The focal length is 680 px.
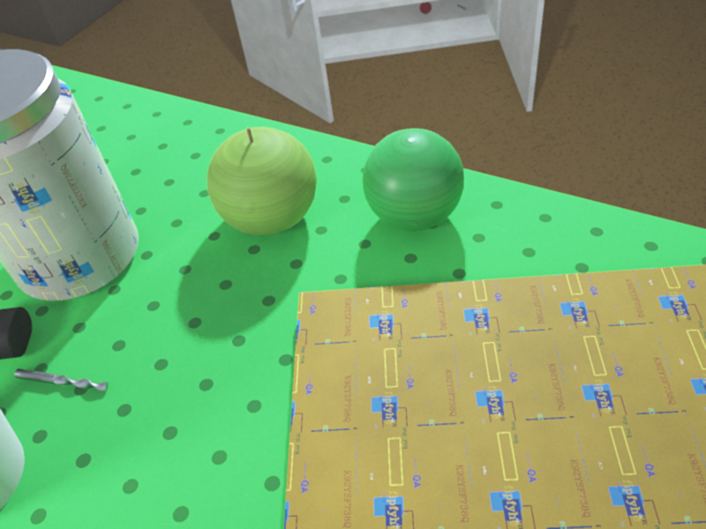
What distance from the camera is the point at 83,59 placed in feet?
7.553

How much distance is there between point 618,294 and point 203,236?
10.84 inches

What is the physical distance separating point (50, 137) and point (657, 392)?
13.78 inches

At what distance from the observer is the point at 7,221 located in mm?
391

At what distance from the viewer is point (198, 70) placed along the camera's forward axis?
2181 mm

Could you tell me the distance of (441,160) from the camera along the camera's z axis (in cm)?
41.7

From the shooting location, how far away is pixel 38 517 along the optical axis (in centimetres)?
35.2

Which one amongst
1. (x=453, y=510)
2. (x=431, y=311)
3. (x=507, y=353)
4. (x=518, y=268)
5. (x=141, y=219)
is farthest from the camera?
(x=141, y=219)

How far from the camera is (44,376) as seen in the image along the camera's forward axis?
0.405m

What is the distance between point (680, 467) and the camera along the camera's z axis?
12.56 inches

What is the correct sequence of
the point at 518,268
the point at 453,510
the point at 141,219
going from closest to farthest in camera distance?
1. the point at 453,510
2. the point at 518,268
3. the point at 141,219

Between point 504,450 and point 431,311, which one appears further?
point 431,311

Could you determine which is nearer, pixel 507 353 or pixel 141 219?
pixel 507 353

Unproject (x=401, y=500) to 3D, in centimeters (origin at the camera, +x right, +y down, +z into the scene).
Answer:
(2.3, 11.2, 32.2)

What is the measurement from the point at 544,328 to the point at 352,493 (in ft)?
0.461

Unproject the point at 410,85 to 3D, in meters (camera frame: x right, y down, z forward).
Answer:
(0.170, -0.526, 2.001)

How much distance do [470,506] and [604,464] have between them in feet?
0.221

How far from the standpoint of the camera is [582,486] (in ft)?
1.043

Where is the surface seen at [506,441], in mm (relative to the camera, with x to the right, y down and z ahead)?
(76, 88, 337)

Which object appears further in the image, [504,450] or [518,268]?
[518,268]

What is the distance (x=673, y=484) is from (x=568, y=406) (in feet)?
0.190

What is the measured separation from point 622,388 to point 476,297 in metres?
0.093

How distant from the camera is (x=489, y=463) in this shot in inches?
13.00
